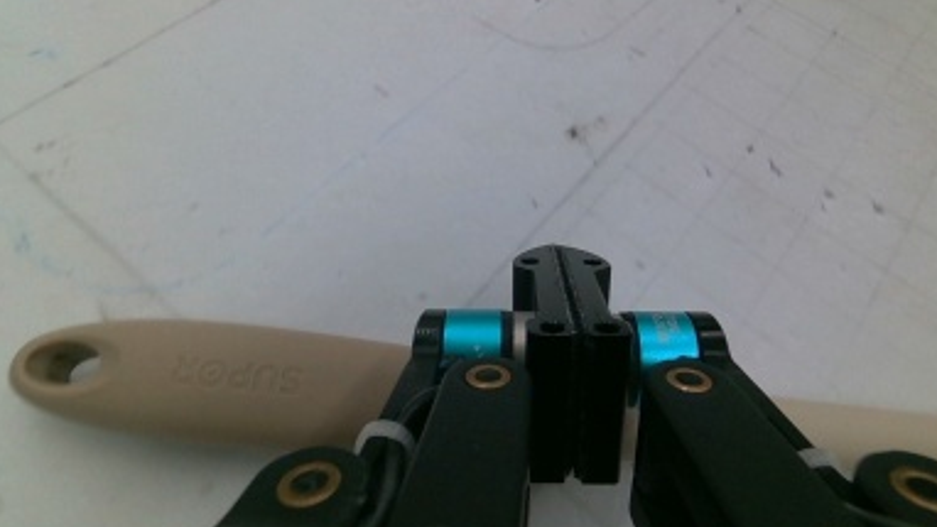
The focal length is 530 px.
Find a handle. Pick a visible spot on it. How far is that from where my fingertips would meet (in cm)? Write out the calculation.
Where the fingertips would meet: pixel (550, 302), depth ≈ 11.4 cm
Handle: pixel (217, 383), depth ≈ 10.5 cm
Ahead = object depth - fingertip depth = 10.5 - 11.4 = -0.9 cm
Right of the fingertips ≈ -6.7 cm
Down from the fingertips ≈ 1.6 cm
Distance = √(ahead² + right² + down²) = √((-0.9)² + (-6.7)² + 1.6²) = 6.9 cm
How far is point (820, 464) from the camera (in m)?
0.058
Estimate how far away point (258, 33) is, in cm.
16.3
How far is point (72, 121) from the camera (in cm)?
14.3
